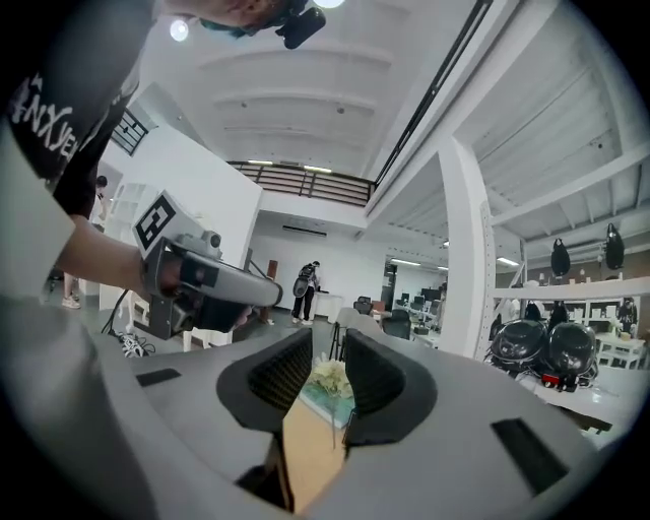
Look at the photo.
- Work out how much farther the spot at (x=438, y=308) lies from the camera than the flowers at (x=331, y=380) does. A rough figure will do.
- ~2.0 m
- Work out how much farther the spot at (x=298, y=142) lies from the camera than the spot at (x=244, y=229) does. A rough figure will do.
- ~3.6 m
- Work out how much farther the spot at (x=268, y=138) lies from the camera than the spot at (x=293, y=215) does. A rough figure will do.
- ~1.8 m
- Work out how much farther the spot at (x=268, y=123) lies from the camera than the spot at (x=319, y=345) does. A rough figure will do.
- ~1.8 m
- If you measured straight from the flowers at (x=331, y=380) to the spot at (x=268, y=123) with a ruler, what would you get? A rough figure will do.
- ~7.0 m
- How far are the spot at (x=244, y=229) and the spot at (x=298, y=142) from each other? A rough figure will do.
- ~5.6 m
